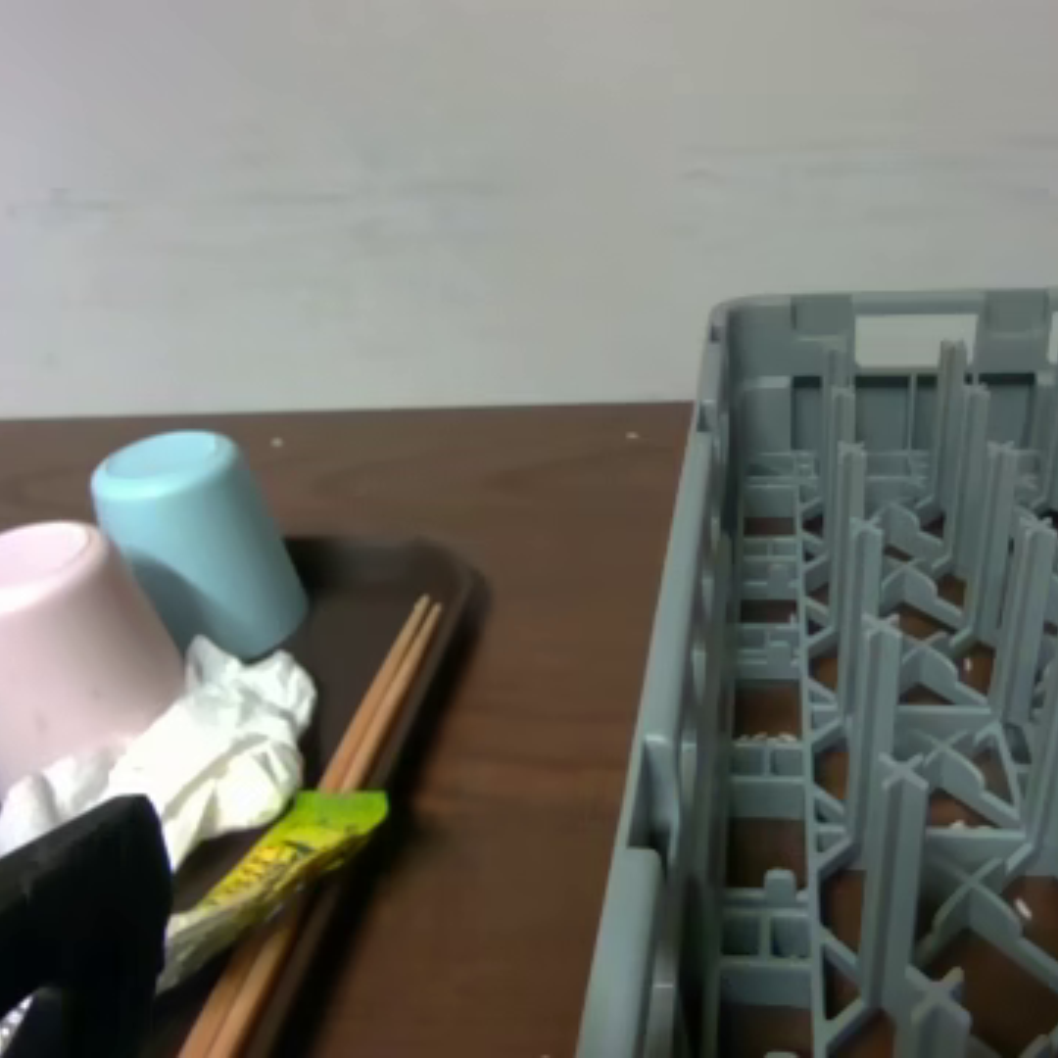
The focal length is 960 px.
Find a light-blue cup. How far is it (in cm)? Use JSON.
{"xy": [186, 518], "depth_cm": 37.0}
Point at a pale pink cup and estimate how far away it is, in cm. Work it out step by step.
Pixel: (63, 659)
Edges: (0, 535), (95, 744)
Size in the image = √((95 - 0)² + (744 - 535)²) = 230 px
True size ≈ 8.0 cm
Distance = focal length × true size / size in the image = 960 × 8.0 / 230 = 33.4 cm
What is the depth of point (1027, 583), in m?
0.297
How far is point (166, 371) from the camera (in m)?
0.634
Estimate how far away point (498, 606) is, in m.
0.429
